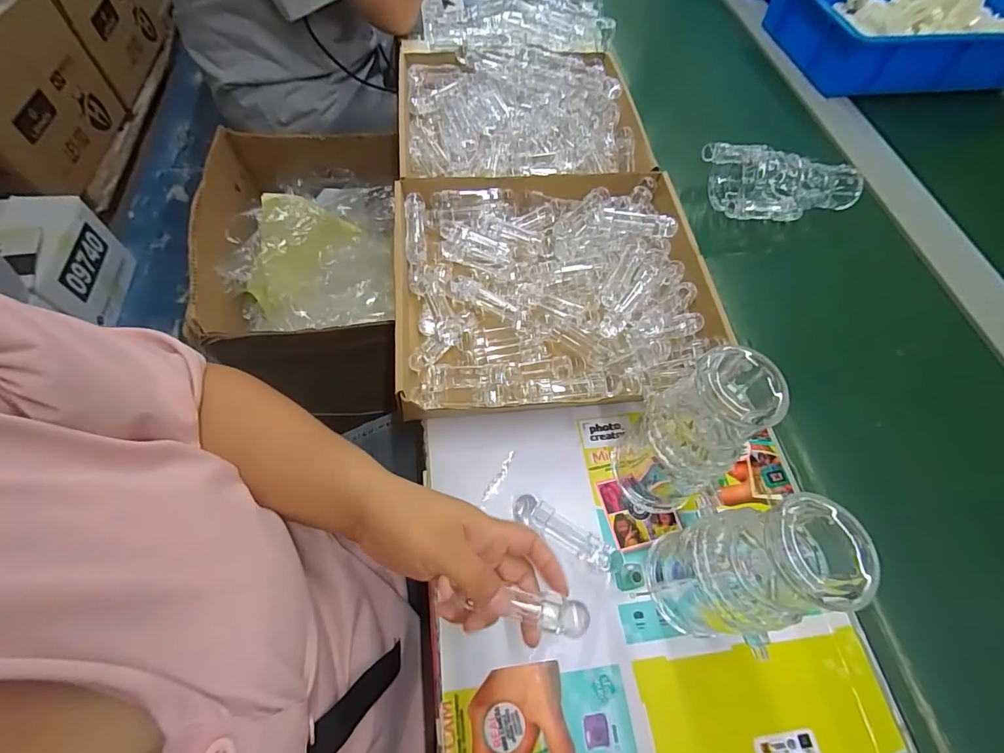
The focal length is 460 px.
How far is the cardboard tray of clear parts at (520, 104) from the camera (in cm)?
60.4
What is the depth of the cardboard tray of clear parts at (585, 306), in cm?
47.9
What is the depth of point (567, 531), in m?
0.38
